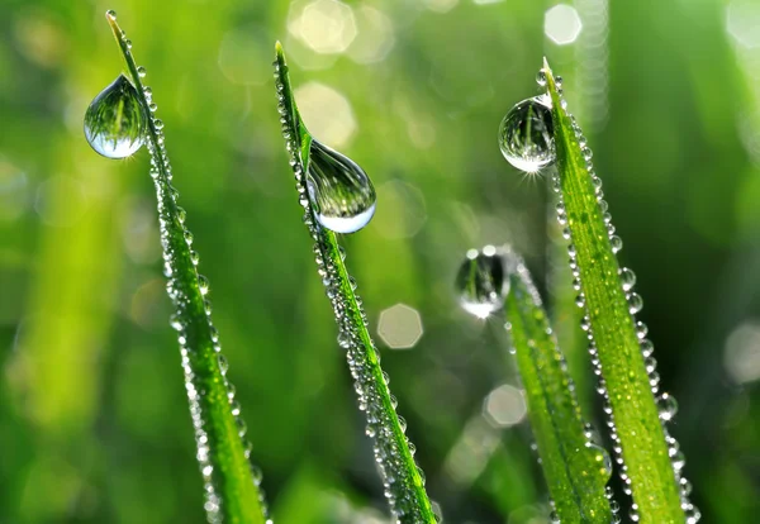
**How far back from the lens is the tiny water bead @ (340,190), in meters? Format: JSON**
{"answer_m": 0.053}

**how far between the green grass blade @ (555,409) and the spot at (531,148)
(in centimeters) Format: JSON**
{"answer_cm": 1.1}

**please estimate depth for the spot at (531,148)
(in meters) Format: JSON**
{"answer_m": 0.056}

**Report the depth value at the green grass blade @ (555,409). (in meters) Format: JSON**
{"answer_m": 0.055}

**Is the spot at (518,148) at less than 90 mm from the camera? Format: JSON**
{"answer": true}

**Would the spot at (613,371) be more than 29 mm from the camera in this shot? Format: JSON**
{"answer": true}

